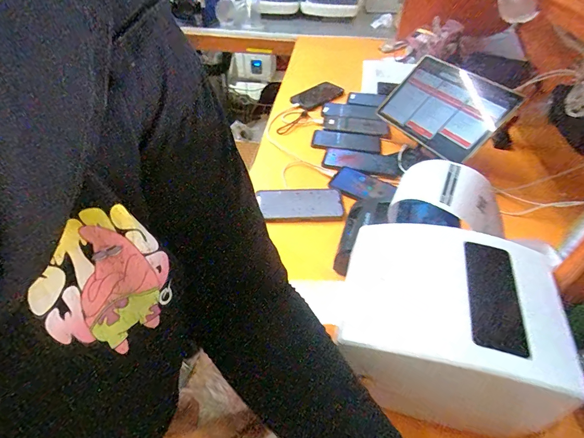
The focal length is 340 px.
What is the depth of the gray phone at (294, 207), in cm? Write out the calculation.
Edge pixels: (258, 206), (342, 204)
Real span across the view ≈ 16.2 cm
Span in pixels = √((342 − 258)² + (206 − 204)²) = 84 px
Depth = focal length × real span ÷ span in pixels = 340 × 16.2 ÷ 84 = 65.6 cm
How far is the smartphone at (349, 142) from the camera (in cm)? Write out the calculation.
Edge pixels: (312, 138), (380, 145)
Real span across the view ≈ 16.6 cm
Span in pixels = √((380 − 312)² + (145 − 138)²) = 68 px
Depth = focal length × real span ÷ span in pixels = 340 × 16.6 ÷ 68 = 83.0 cm
